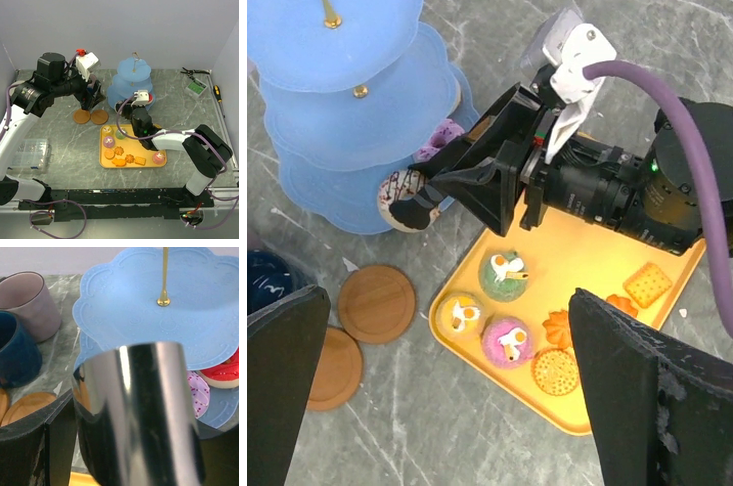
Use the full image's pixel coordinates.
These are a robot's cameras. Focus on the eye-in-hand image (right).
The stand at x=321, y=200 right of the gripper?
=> no
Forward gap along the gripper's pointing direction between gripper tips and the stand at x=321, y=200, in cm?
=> 29.4
